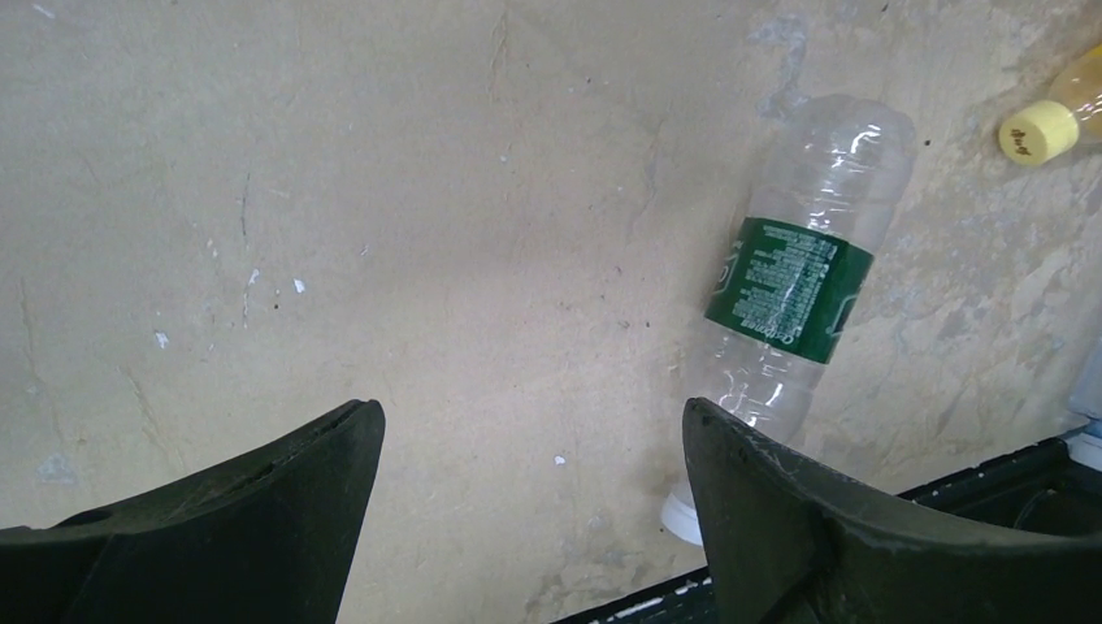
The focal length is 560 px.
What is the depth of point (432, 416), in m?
0.30
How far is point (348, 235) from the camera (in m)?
0.28
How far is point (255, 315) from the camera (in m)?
0.28
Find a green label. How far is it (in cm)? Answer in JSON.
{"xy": [793, 269], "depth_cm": 24.9}
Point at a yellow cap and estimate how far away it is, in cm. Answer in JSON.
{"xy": [1038, 133], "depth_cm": 28.5}
